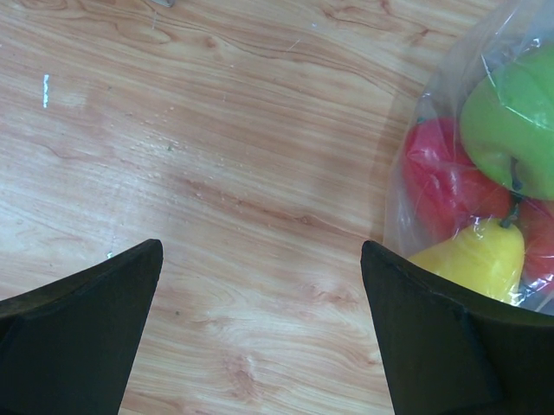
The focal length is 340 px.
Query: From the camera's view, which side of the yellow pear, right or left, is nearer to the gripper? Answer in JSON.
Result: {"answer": "left"}
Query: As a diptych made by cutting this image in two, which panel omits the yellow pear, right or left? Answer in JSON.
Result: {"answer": "left"}
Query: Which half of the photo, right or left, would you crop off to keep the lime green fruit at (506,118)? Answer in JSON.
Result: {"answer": "left"}
